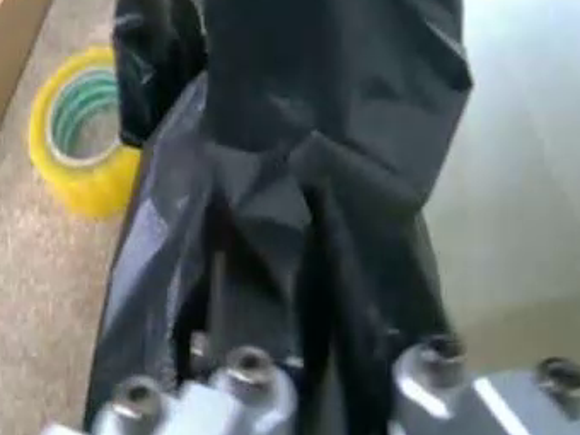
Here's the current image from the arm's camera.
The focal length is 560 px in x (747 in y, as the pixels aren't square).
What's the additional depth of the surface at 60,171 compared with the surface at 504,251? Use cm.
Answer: Approx. 16.9 centimeters
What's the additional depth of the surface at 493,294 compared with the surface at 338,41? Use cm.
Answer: Approx. 20.1 centimeters
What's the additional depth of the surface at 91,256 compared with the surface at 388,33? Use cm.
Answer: Approx. 35.8 centimeters
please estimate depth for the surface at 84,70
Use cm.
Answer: Approx. 51.6 centimeters
